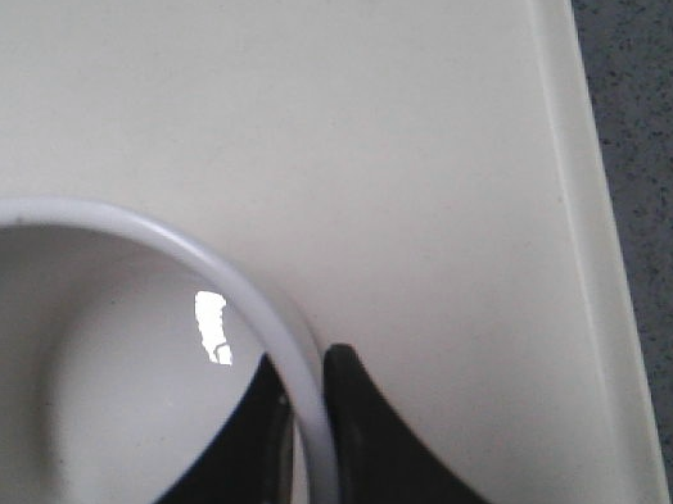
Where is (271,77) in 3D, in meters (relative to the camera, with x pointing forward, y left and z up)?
(0.208, 0.022, 0.059)

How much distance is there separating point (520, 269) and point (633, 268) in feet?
0.137

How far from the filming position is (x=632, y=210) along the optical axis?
22.3 cm

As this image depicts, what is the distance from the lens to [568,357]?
210 millimetres

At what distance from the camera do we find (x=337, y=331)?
199 millimetres

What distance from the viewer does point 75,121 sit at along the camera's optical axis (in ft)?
0.640

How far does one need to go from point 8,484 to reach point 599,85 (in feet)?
0.719

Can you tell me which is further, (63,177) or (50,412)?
(63,177)

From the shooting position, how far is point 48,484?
0.156 m

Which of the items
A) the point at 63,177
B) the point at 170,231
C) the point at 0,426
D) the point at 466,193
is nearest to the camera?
the point at 170,231

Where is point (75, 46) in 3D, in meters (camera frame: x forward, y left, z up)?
(0.198, 0.084, 0.066)

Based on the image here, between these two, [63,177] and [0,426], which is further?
[63,177]

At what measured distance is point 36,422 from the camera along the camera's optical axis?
0.157m

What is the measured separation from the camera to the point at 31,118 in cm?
19.3

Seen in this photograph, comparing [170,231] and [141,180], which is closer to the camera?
[170,231]

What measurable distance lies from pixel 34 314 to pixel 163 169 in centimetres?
6.7

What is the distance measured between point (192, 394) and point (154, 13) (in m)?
0.124

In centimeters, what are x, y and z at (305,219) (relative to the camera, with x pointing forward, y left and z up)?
(20.3, 1.0, 1.0)

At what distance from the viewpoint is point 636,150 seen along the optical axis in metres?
0.226

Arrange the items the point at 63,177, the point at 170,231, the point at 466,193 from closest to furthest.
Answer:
the point at 170,231, the point at 63,177, the point at 466,193

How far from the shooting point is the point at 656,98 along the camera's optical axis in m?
0.231

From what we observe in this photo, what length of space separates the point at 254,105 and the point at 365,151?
1.57 inches

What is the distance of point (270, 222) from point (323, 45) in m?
0.065
